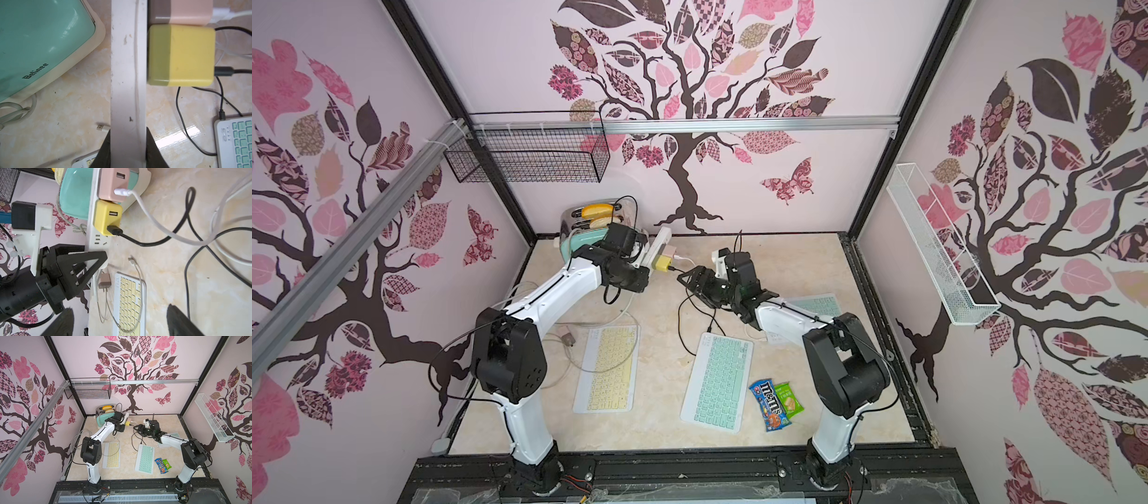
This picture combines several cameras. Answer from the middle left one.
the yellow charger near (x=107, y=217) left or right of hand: left
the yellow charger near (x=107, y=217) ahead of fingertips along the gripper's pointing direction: 10.1 centimeters
